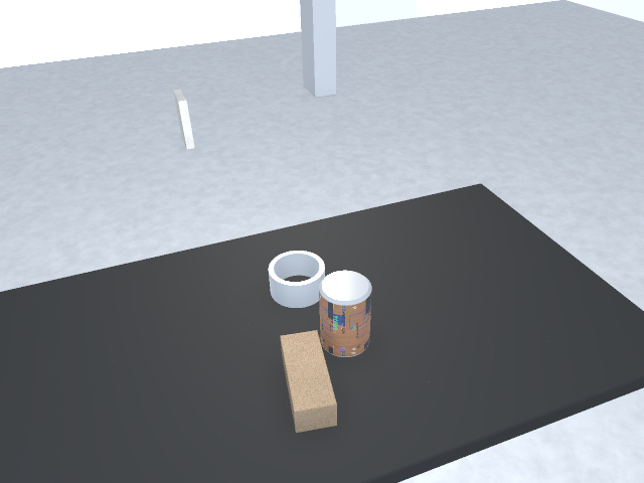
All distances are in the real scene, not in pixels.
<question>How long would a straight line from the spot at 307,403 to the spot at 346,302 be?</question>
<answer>5.5 in</answer>
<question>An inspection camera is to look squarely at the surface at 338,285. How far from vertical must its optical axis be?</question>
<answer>0 degrees</answer>
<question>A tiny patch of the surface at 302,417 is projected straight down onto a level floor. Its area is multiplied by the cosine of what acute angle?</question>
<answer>90 degrees</answer>
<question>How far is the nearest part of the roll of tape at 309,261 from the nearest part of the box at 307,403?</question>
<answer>3.9 in</answer>
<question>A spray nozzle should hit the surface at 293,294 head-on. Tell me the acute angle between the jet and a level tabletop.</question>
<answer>0 degrees</answer>
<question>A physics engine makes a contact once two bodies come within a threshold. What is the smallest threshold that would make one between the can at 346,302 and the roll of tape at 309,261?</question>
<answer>2.3 in</answer>
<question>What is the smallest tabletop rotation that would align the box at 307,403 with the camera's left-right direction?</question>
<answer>79 degrees</answer>
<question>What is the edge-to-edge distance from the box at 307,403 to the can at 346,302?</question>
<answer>0.3 in</answer>
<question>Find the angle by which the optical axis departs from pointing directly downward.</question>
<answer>54 degrees</answer>
